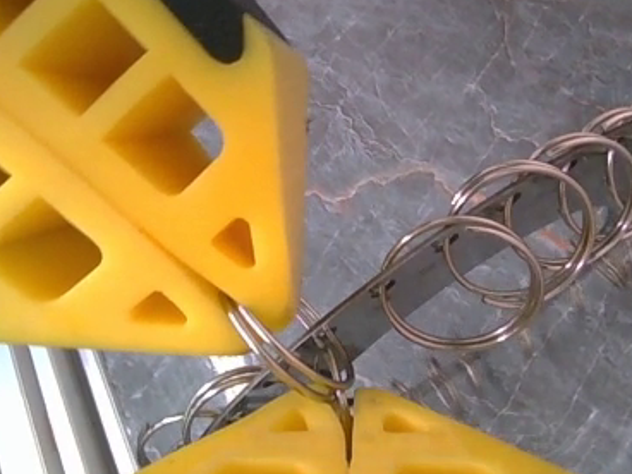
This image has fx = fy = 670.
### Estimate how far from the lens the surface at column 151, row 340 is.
8.4 centimetres

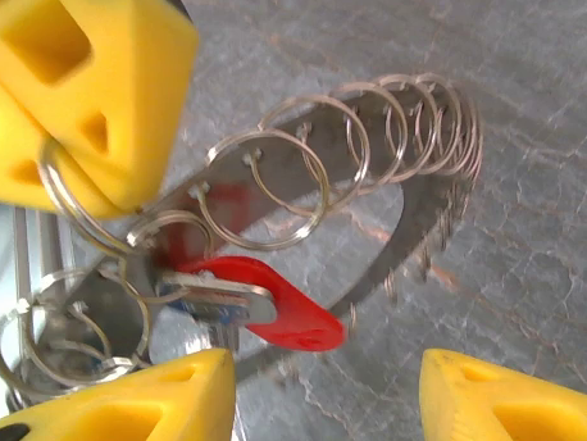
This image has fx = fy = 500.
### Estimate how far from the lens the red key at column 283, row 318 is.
11.7 centimetres

